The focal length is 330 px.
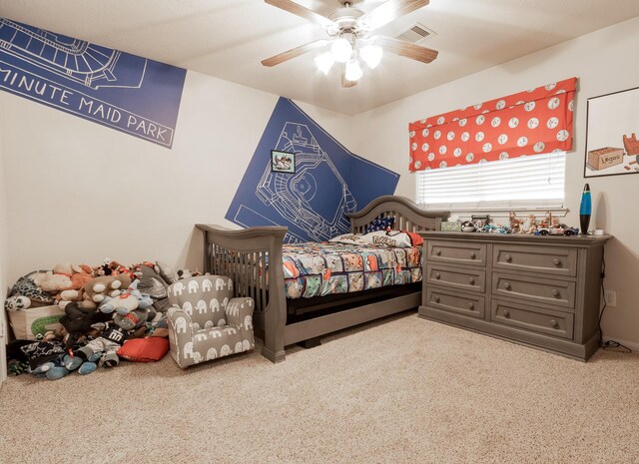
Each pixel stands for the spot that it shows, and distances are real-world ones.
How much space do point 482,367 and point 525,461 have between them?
0.83m

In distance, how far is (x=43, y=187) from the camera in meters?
2.51

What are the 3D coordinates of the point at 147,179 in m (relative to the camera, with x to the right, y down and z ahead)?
(-1.57, -0.48, 2.99)

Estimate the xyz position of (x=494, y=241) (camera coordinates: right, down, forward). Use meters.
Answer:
(1.39, 0.08, 2.58)

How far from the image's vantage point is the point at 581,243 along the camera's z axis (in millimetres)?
2168

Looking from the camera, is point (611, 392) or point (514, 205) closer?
point (611, 392)

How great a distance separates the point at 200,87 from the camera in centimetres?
324

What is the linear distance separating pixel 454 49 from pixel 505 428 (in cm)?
277

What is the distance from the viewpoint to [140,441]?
1.40 meters

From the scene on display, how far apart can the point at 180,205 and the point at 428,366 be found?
2.58m

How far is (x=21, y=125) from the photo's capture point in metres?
2.43

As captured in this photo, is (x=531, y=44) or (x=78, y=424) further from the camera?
(x=531, y=44)

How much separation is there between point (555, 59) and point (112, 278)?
12.9 ft

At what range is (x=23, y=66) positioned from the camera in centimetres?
242

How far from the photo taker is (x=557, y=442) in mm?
1396

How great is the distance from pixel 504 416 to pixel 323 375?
960mm

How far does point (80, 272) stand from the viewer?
2480 mm

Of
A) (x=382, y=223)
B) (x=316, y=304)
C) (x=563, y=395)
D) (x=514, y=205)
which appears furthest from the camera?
(x=382, y=223)

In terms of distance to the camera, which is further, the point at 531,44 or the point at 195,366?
the point at 531,44

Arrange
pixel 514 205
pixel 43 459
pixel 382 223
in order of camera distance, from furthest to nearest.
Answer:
pixel 382 223 → pixel 514 205 → pixel 43 459

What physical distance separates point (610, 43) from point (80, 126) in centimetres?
415

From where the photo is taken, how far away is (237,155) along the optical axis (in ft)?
11.6

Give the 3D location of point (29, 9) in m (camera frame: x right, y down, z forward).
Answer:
(-1.98, -1.52, 2.23)
